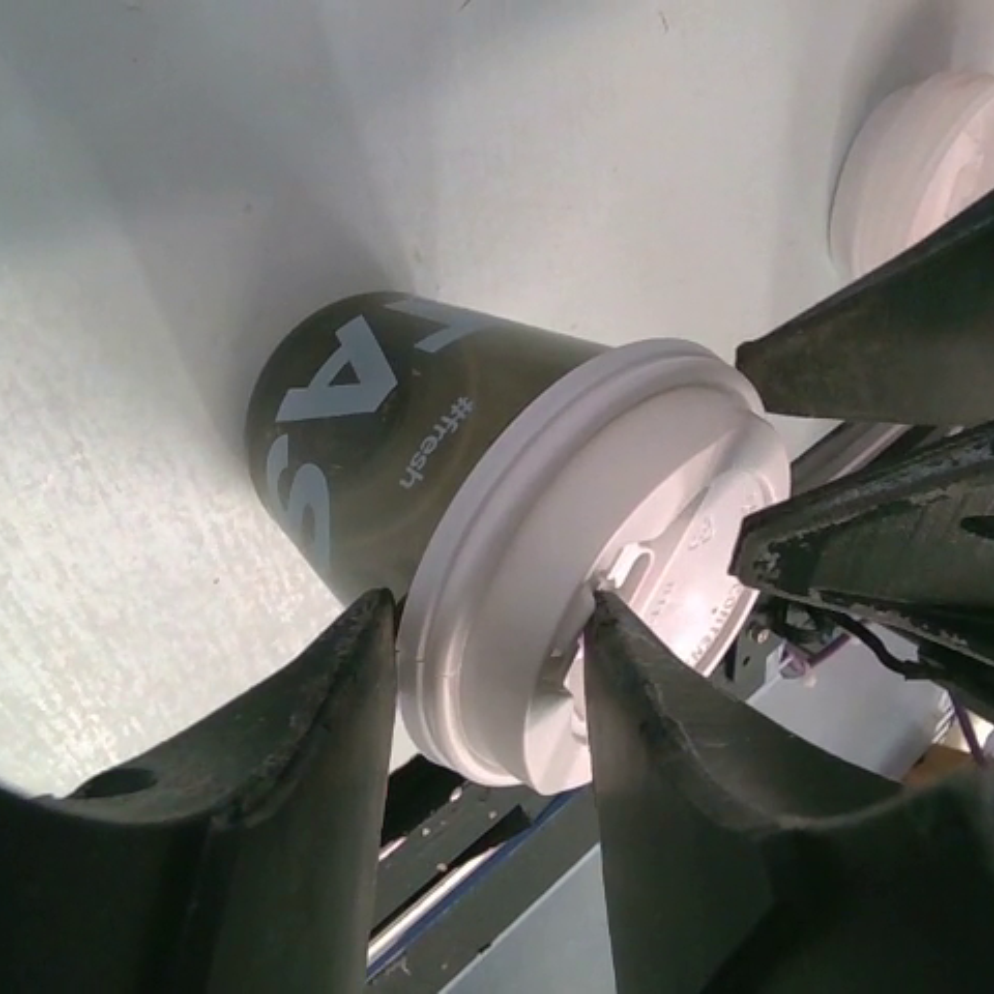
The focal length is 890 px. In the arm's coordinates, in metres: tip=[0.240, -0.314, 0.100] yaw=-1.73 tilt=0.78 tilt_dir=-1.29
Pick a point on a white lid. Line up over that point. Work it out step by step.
White lid: pixel (611, 491)
Where the gripper would land: (275, 452)
Error right in the image ≈ 0.012 m
Error up in the image ≈ 0.024 m (as if seen from straight overhead; perspective puts the point's pixel below the landing spot)
Image right, in the arm's axes = (cos(yaw), sin(yaw)) = (cos(-1.73), sin(-1.73)) = (-0.159, -0.987)
Image up, in the arm's axes = (-sin(yaw), cos(yaw)) = (0.987, -0.159)
Move = error right * image right + error up * image up = 0.012 * (-0.159, -0.987) + 0.024 * (0.987, -0.159) = (0.022, -0.016) m
New position = tip + move = (0.240, -0.314) + (0.022, -0.016) = (0.262, -0.330) m
Length of the move = sqrt(0.022^2 + (-0.016)^2) = 0.027 m
Lined up before moving (within 0.02 m)? 0.027 >= 0.02, so no
